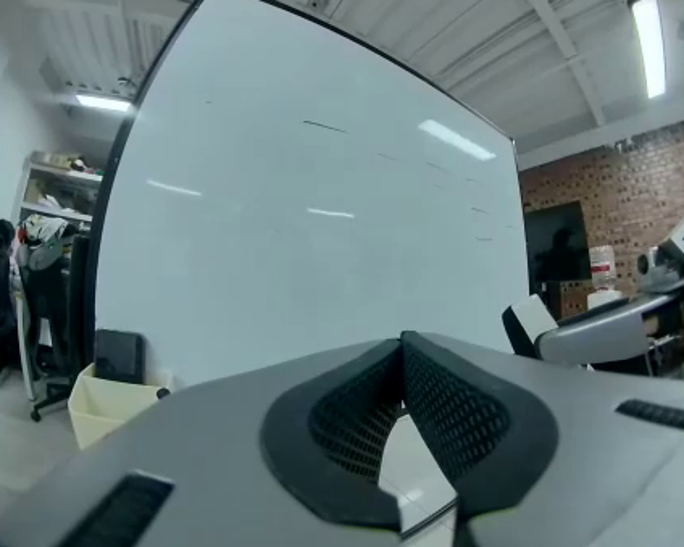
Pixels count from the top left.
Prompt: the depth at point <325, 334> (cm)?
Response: 42.7 cm

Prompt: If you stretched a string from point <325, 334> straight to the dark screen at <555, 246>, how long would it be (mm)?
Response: 2179 mm

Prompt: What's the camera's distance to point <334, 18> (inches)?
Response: 45.5 in

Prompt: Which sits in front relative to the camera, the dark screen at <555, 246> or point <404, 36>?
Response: Point <404, 36>

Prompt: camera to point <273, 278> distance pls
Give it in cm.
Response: 39.0 cm

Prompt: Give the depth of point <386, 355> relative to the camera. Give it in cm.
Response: 9.8 cm

